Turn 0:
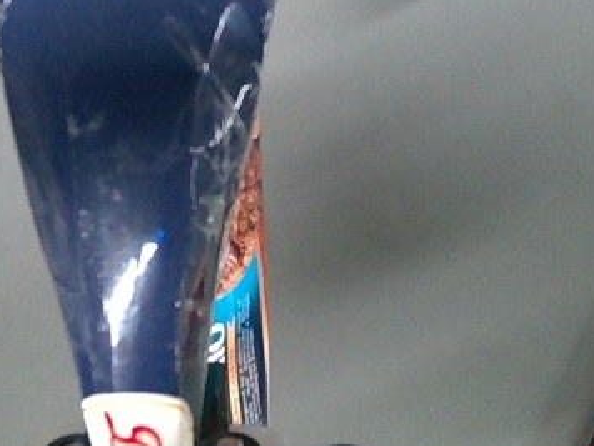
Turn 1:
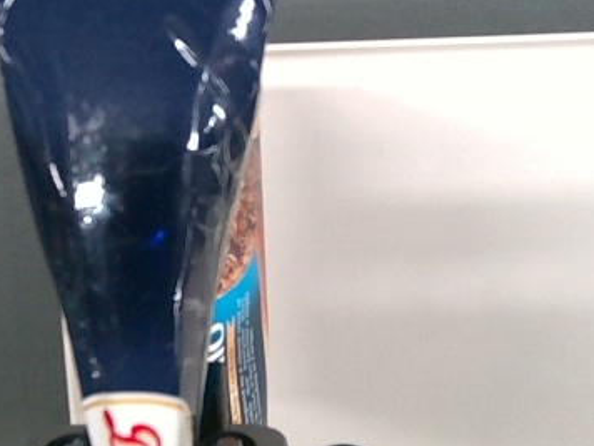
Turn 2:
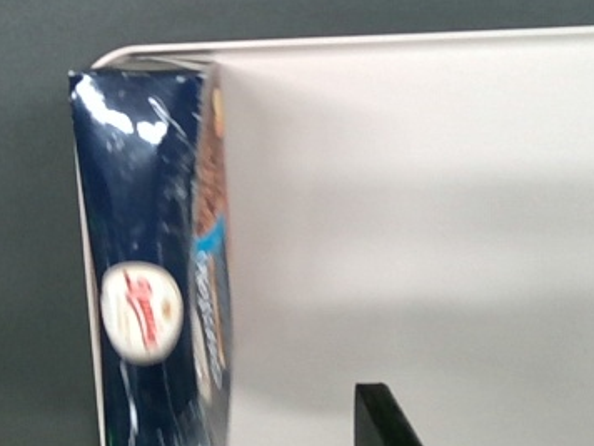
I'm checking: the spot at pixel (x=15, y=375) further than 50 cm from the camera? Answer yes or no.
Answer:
No
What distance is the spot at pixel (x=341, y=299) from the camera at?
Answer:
Around 34.7 cm
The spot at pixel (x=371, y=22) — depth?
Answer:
Around 31.6 cm
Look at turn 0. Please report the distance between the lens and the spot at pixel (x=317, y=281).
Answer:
Around 52.6 cm
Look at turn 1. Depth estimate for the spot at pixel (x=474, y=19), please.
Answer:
Around 29.8 cm
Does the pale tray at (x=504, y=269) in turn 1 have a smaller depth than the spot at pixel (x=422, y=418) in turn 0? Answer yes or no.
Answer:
Yes
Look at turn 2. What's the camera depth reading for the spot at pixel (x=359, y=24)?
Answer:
Around 31.5 cm
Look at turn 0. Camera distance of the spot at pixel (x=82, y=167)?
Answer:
Around 8.8 cm
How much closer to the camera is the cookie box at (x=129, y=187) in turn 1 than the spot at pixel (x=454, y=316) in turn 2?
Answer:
26.4 cm
